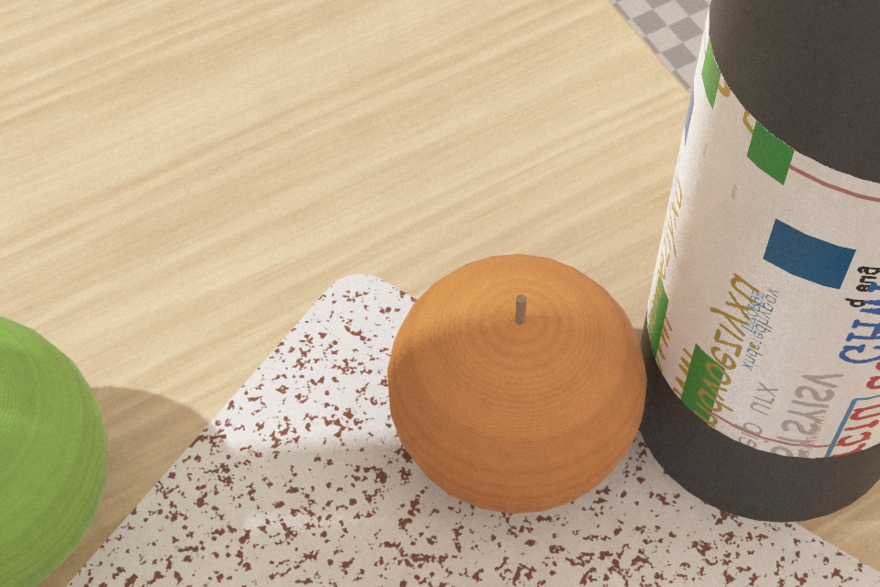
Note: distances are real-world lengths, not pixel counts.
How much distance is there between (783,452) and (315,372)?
13.7 centimetres

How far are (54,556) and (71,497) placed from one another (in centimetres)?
1.7

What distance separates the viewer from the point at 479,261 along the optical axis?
364mm

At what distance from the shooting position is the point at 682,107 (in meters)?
0.459

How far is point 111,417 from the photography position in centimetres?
40.0

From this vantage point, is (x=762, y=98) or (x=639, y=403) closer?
(x=762, y=98)

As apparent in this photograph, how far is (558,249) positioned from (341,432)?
90 mm

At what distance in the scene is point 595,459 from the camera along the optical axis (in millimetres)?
346

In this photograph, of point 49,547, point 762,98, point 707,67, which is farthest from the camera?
point 49,547

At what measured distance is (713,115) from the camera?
278 millimetres

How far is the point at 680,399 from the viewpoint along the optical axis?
0.355 m

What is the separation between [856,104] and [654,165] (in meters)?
0.206

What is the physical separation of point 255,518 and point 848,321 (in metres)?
0.172

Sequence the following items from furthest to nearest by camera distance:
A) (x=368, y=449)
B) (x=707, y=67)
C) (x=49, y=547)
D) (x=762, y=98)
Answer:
(x=368, y=449) → (x=49, y=547) → (x=707, y=67) → (x=762, y=98)

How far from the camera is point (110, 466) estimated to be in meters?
0.392

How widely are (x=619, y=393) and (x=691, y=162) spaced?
7.1 cm

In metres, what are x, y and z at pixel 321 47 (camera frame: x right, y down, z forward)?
(-0.040, -0.084, 0.476)

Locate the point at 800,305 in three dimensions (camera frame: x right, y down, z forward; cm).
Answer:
(7.6, 0.3, 29.3)

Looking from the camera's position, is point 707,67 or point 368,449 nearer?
point 707,67

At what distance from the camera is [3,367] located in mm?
334

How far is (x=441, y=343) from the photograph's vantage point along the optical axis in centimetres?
34.4

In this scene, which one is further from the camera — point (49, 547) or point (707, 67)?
point (49, 547)

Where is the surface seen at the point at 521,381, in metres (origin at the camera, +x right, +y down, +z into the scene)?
(0.019, 0.021, 0.336)
